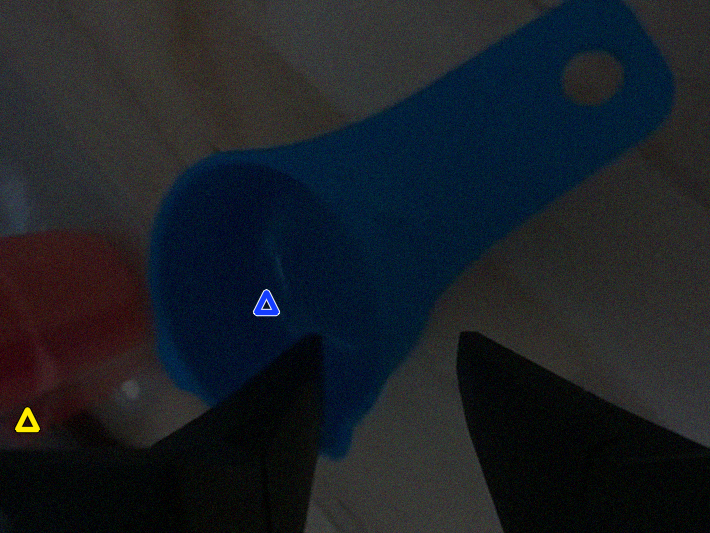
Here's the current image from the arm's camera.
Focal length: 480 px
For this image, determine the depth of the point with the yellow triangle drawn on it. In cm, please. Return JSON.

{"result_cm": 18.2}

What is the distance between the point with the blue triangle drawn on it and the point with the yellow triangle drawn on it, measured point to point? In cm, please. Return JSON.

{"result_cm": 10.9}

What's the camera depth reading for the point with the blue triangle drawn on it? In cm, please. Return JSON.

{"result_cm": 16.8}

